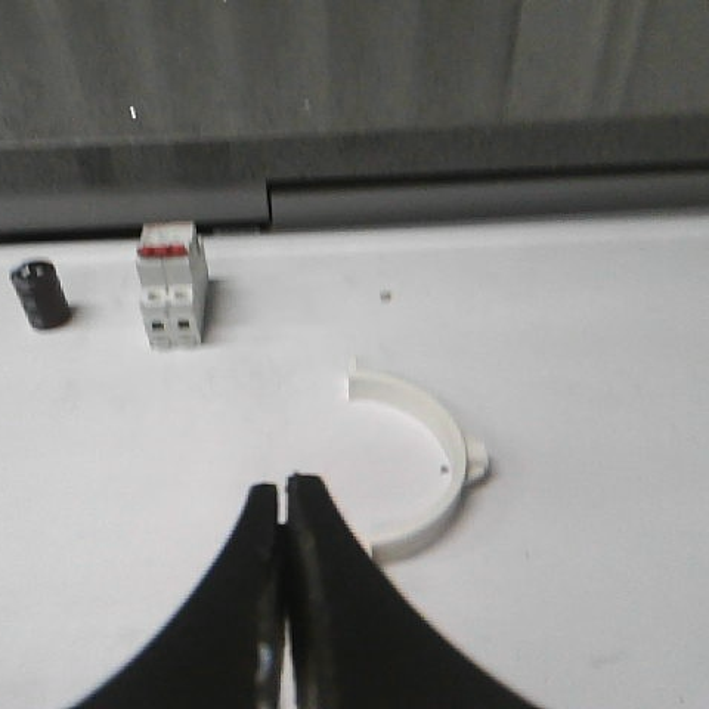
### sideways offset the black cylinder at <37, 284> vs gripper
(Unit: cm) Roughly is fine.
left by 17

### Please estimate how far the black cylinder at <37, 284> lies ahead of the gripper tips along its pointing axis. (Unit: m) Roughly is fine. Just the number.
0.38

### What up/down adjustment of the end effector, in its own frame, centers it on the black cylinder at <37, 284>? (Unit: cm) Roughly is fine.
down by 7

